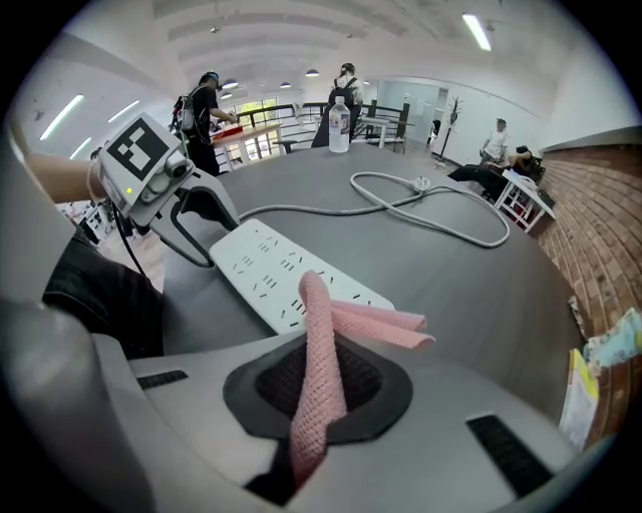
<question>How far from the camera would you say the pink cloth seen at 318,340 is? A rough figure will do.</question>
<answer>~8 cm</answer>
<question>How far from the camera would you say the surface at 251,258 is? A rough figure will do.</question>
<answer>~16 cm</answer>
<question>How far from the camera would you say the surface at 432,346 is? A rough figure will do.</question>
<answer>~12 cm</answer>
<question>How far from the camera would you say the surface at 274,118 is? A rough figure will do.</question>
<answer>~234 cm</answer>
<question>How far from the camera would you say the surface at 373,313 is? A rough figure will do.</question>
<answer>~11 cm</answer>
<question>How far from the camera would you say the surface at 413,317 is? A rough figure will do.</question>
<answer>~10 cm</answer>
